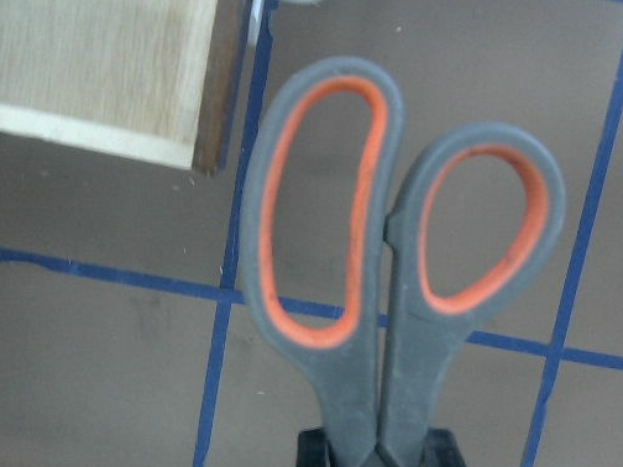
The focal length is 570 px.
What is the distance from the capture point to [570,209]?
0.390m

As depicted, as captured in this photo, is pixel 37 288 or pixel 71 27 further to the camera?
pixel 37 288

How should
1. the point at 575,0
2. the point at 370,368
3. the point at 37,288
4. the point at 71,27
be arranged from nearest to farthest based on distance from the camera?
1. the point at 370,368
2. the point at 71,27
3. the point at 575,0
4. the point at 37,288

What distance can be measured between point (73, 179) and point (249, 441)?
220mm

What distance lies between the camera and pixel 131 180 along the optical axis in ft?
1.280

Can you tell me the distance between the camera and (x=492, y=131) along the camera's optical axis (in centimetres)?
13.5

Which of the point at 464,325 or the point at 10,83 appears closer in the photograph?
the point at 464,325

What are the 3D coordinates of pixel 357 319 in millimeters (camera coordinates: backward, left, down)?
(-135, -11, 20)

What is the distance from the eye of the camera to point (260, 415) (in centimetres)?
41.0

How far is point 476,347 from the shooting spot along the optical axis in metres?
0.403

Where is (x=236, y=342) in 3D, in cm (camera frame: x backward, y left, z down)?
(-40.4, 5.3, 7.7)

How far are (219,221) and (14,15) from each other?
0.174 metres

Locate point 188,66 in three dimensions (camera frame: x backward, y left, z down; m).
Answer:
(-0.266, 0.056, -0.076)

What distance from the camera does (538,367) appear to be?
0.405m

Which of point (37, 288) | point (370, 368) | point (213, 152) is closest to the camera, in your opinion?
point (370, 368)

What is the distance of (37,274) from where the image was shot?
39.8 cm

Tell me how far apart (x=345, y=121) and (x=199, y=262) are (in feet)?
0.451

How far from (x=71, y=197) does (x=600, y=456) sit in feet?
1.385

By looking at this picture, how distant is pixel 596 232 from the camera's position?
1.286 feet

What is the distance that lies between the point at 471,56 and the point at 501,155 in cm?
26.7

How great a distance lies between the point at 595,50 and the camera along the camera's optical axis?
377 millimetres

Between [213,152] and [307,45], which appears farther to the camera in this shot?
[307,45]

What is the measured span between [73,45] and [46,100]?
28 millimetres
